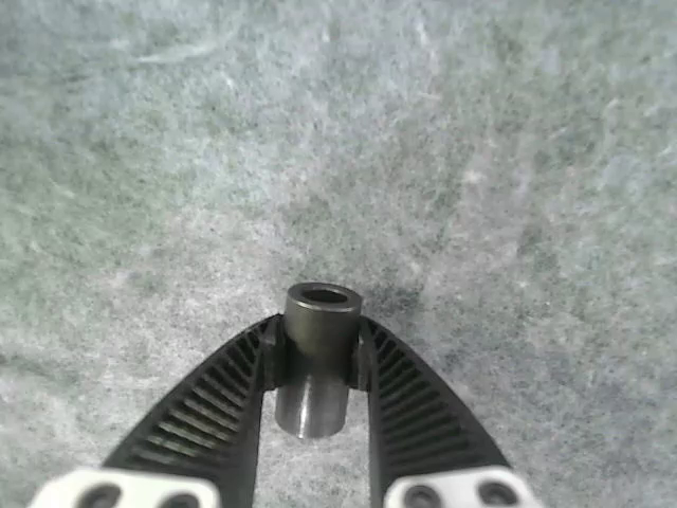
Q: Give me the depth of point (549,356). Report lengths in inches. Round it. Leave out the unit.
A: 5
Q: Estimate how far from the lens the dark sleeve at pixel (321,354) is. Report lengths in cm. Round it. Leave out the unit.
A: 11
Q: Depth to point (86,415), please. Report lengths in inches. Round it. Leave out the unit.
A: 5
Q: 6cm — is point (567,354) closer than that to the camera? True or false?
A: False.
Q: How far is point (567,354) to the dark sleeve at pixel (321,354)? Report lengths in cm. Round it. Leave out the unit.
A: 7
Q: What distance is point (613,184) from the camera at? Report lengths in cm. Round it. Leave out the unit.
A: 12
